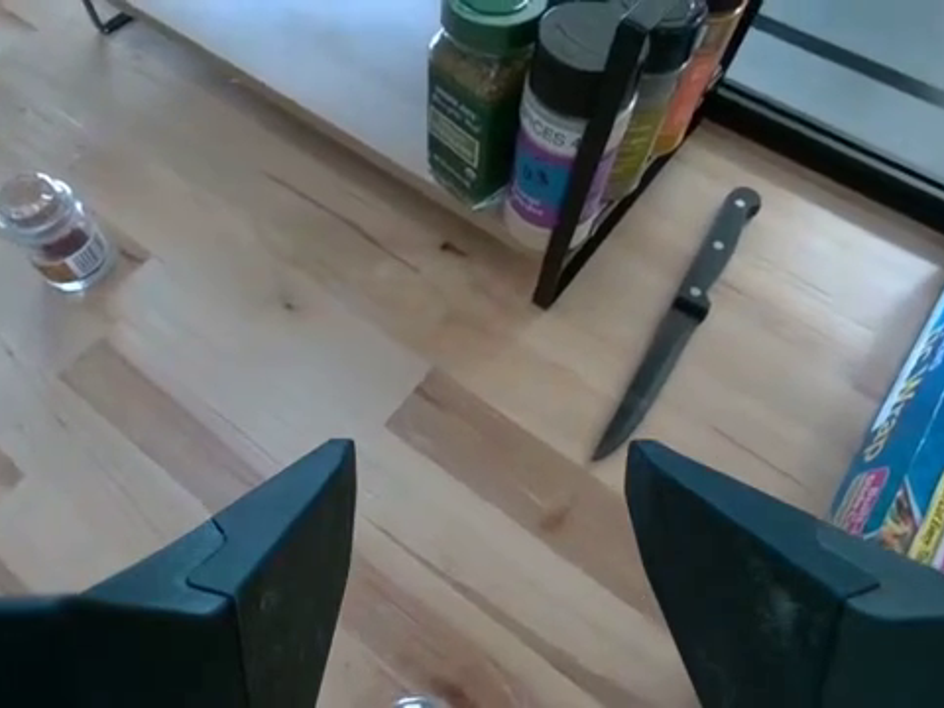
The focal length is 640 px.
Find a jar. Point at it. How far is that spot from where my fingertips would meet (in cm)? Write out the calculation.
Where the fingertips would meet: pixel (497, 464), depth ~ 10.9 cm
Jar: pixel (44, 223), depth ~ 32.9 cm
Forward = object depth - fingertip depth = 32.9 - 10.9 = 22.0 cm
Right of the fingertips ~ -21.4 cm
Down from the fingertips ~ -8.8 cm
Total distance = sqrt(forward**2 + right**2 + down**2) = sqrt(22.0**2 + (-21.4)**2 + (-8.8)**2) = 31.9 cm
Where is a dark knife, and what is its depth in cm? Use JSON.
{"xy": [691, 305], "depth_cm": 36.2}
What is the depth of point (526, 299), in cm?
37.3
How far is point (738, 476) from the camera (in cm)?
32.5
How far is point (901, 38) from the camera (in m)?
1.747
